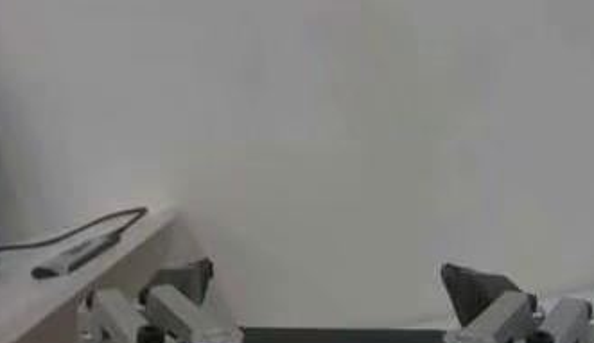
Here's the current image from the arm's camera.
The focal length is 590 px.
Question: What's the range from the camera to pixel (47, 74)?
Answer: 73.1 centimeters

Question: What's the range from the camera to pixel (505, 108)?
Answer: 64.6 centimeters

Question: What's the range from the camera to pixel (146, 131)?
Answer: 72.3 centimeters

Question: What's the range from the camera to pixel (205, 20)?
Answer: 68.1 centimeters

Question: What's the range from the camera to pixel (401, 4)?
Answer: 64.0 centimeters

